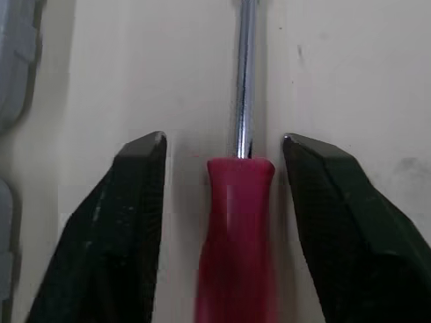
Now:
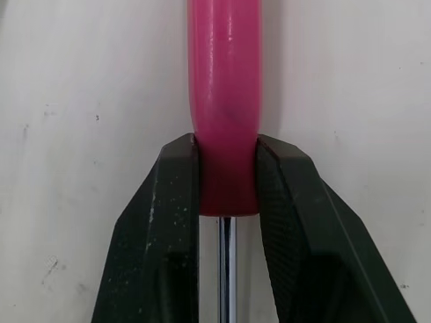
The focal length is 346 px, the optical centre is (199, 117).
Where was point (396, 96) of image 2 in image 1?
out of view
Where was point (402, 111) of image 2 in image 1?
out of view
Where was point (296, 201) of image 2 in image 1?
on the gripper
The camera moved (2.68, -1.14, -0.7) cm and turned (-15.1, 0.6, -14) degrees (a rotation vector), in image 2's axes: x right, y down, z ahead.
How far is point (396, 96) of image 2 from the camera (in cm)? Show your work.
Same point in image 1: out of view, so can't triangulate
Depth: about 10.1 cm
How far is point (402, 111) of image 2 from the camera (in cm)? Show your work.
Same point in image 1: out of view, so can't triangulate
Depth: about 10.0 cm
